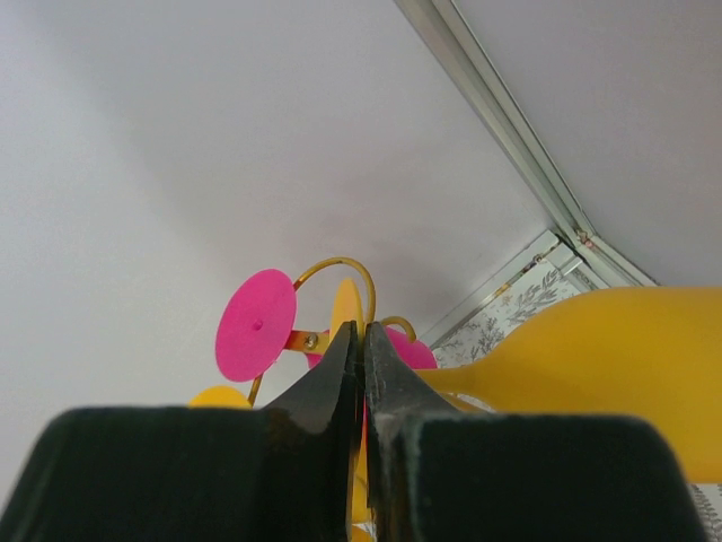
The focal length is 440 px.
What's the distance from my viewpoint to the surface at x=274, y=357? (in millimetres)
254
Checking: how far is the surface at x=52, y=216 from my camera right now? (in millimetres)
365
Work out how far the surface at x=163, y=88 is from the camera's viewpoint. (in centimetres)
33.4
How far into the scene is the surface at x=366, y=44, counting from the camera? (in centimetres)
36.3
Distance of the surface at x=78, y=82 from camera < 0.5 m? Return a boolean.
True
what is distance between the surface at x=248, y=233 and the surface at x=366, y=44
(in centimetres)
20.3
